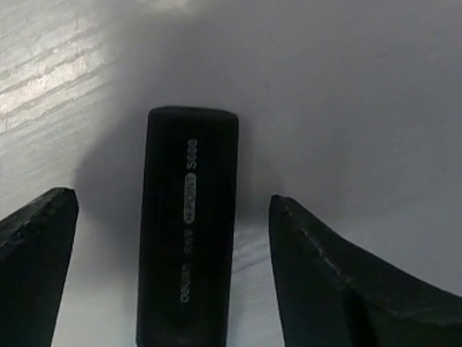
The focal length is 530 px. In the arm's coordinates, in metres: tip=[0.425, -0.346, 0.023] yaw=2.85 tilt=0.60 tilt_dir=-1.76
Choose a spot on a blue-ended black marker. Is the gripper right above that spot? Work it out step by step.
Blue-ended black marker: at (192, 143)
Spot straight below the gripper: (169, 203)
Offset right in the picture ≈ 0.007 m
Offset up in the picture ≈ 0.021 m
Picture right, in the arm's axes = (cos(yaw), sin(yaw)) = (cos(2.85), sin(2.85)) = (-0.958, 0.287)
Picture up, in the arm's axes = (-sin(yaw), cos(yaw)) = (-0.287, -0.958)
Move = offset right * picture right + offset up * picture up = 0.007 * (-0.958, 0.287) + 0.021 * (-0.287, -0.958) = (-0.013, -0.018) m
Target = tip + move = (0.425, -0.346) + (-0.013, -0.018) = (0.412, -0.364) m
Distance to move = sqrt((-0.013)^2 + (-0.018)^2) = 0.022 m
Lined up (within 0.02 m)? 0.022 >= 0.02, so no
